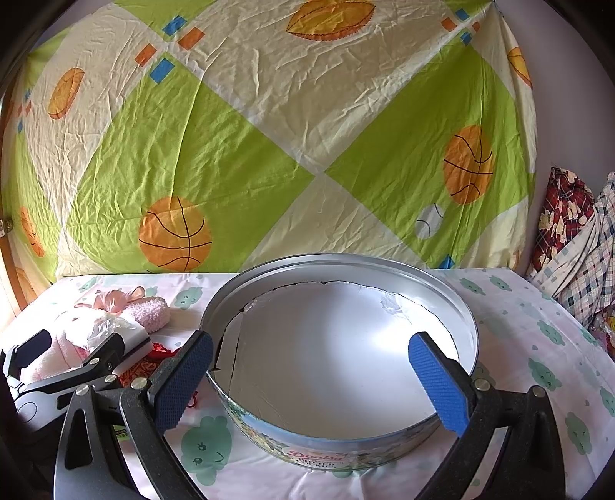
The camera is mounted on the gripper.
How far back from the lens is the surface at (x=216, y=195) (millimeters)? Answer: 335 millimeters
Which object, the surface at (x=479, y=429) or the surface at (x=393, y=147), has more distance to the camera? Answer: The surface at (x=393, y=147)
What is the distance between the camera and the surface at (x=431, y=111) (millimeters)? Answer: 312 millimeters
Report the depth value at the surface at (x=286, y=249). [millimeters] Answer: 416 millimeters
